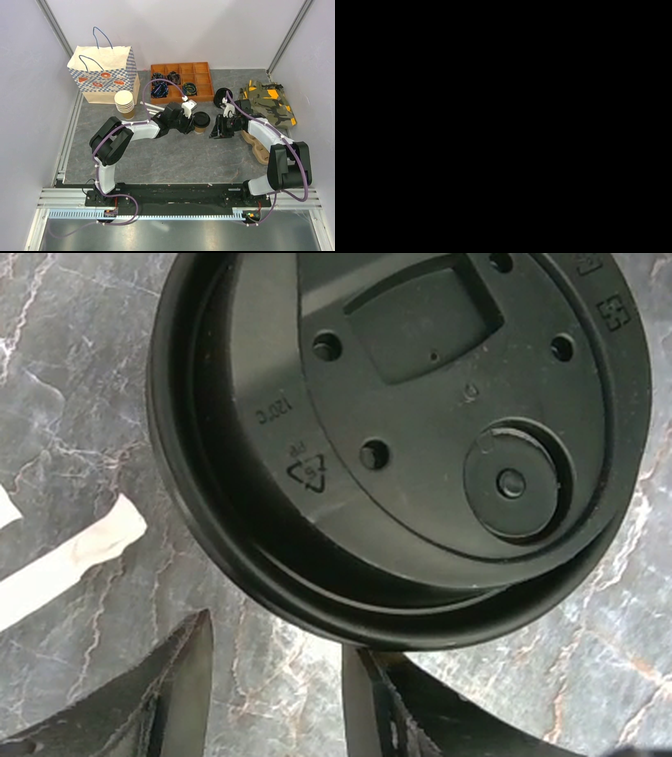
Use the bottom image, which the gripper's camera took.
Pixel (424, 289) to the lid near (404, 398), how far? Give it in centimetres. Round it. Answer: Just about 2 centimetres.
Length of the straight line joining pixel (383, 349) and pixel (85, 735)? Give it in centimetres. Round it. Answer: I get 7 centimetres.
Which one's nearer, pixel (486, 427) or pixel (664, 516)? Answer: Going with pixel (486, 427).
Check if pixel (85, 735) is closer to camera than the lid near (404, 398). Reply YES or NO. Answer: YES
need distance pixel (486, 427) to pixel (534, 748)
Give it in centimetres. Round it. Answer: Somewhere around 5 centimetres.
